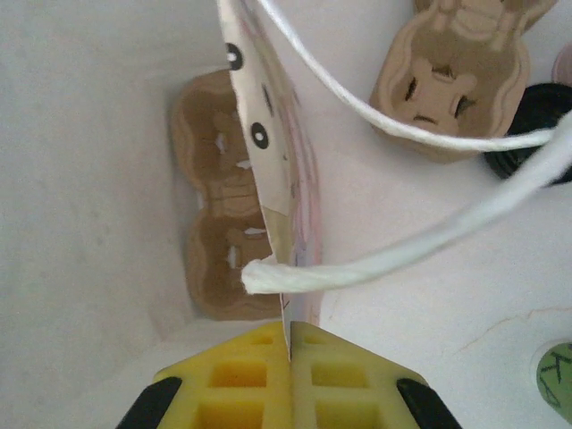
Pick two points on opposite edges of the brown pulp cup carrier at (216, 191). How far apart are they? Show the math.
True span ≈ 21.4 cm
Edges: (198, 77), (237, 319)
Apparent span = √((237 - 198)² + (319 - 77)²) = 245 px
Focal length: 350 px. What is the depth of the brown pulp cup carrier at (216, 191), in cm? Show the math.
Distance from the camera = focal length × true span / apparent span = 350 × 21.4 / 245 = 30.6 cm
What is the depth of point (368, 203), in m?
0.348
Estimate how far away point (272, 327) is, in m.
0.086
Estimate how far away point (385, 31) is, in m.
0.355
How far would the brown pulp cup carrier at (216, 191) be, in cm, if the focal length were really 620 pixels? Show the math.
Distance from the camera = focal length × true span / apparent span = 620 × 21.4 / 245 = 54.2 cm
